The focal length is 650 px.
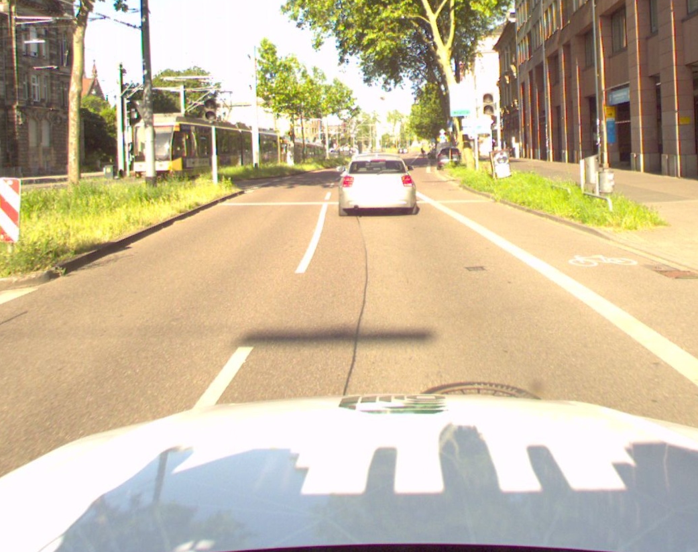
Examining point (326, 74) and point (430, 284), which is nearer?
point (430, 284)

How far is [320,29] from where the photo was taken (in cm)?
3067

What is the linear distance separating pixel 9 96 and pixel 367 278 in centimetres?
6449

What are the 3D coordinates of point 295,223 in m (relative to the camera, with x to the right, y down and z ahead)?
(-1.04, -1.08, 13.50)

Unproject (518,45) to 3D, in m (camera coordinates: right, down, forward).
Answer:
(16.25, -21.16, 57.71)

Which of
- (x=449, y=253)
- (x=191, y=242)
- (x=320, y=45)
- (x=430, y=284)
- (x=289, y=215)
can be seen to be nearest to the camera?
(x=430, y=284)

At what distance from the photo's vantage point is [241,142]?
143 ft

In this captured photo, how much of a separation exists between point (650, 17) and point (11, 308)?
24434 mm

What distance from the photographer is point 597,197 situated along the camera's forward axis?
13.0 metres

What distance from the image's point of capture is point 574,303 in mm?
6499

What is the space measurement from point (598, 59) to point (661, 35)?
756 centimetres

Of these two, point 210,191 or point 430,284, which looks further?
point 210,191

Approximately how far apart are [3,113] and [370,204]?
5952cm

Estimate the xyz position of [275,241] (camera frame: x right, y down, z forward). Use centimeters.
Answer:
(-117, -58, 1098)

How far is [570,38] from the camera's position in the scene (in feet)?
117

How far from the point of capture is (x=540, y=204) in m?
14.4

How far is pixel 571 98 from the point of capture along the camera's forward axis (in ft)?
127

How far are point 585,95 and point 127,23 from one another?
25517 millimetres

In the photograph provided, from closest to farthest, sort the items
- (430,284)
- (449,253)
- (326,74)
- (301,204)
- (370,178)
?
(430,284) < (449,253) < (370,178) < (301,204) < (326,74)

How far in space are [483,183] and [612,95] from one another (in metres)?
13.0

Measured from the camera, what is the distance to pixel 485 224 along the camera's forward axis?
41.5 feet

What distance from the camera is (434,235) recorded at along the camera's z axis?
11.4m
